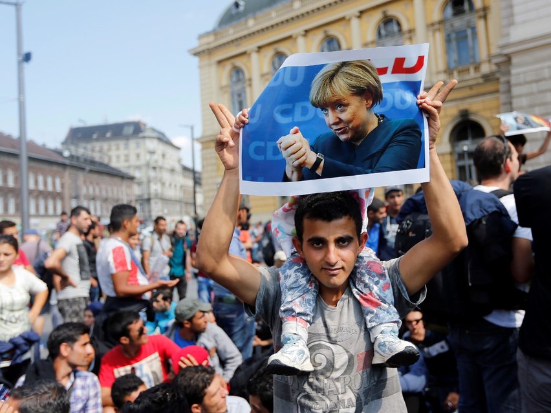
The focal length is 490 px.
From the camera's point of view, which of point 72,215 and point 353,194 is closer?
point 353,194

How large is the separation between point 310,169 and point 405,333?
299 cm

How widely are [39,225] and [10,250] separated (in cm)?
6285

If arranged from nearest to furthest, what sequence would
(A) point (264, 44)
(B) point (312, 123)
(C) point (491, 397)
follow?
(B) point (312, 123)
(C) point (491, 397)
(A) point (264, 44)

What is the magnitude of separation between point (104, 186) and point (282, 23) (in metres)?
59.4

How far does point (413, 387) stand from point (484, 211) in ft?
5.71

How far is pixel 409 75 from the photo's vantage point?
179 centimetres

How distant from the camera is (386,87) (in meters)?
1.80

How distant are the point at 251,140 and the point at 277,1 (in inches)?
1213

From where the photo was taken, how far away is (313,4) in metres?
26.6

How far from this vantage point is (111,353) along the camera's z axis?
13.9ft

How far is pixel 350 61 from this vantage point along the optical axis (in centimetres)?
177

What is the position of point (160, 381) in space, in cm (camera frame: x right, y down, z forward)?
(-99, 151, 422)

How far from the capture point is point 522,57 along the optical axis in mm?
14463

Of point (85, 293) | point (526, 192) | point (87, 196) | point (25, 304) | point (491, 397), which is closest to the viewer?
point (526, 192)

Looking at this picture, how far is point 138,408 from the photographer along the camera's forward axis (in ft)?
9.92

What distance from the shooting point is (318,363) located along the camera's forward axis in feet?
5.81

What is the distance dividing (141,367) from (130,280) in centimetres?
92

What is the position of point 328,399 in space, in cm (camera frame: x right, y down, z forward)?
(19, 69, 174)

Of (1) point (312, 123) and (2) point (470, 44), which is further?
(2) point (470, 44)

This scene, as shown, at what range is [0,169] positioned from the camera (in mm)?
56736

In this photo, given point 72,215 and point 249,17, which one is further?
point 249,17

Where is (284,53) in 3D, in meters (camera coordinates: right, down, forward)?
(0.51, -8.90, 28.39)
